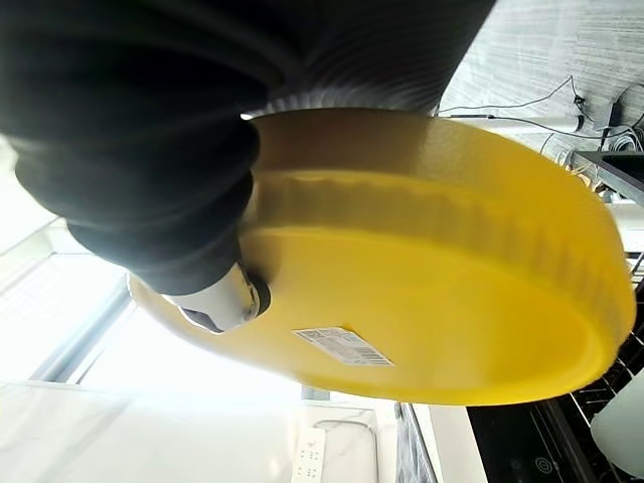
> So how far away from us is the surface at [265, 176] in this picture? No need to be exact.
8 centimeters or so.
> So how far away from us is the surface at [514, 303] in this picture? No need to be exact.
10 centimeters or so.
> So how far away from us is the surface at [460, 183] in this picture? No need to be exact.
8 centimeters or so.
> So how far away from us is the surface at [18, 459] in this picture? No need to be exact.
85 centimeters or so.
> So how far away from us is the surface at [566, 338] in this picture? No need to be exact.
11 centimeters or so.
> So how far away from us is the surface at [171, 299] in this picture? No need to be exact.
8 centimeters or so.
